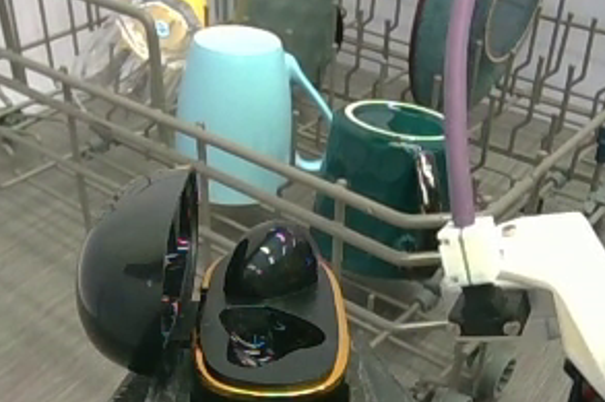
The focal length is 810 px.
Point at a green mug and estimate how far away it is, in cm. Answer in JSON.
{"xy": [292, 1], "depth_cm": 66.3}
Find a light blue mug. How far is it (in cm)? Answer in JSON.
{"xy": [240, 73], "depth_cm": 51.1}
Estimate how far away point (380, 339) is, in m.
0.493
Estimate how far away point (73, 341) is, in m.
0.497
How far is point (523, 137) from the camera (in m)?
0.735
